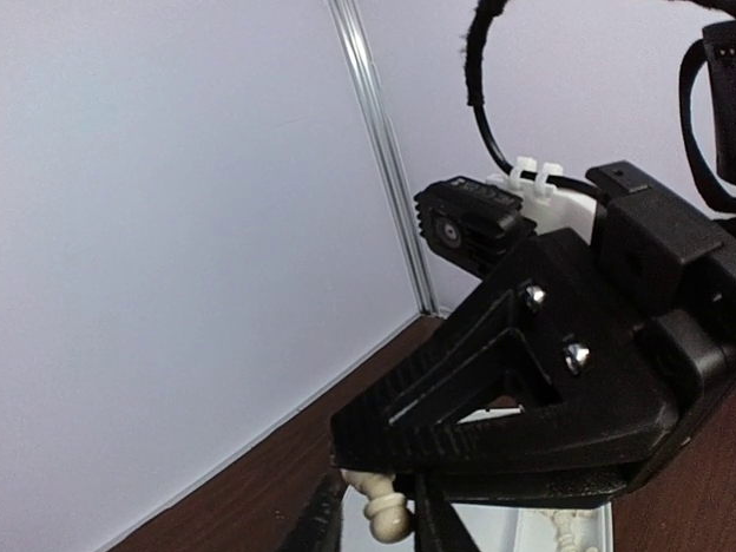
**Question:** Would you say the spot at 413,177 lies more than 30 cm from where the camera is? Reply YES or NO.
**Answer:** YES

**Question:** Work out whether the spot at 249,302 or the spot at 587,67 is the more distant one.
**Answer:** the spot at 249,302

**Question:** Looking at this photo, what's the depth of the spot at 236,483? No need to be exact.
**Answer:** 49 cm

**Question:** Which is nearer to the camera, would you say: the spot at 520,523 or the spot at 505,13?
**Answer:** the spot at 520,523

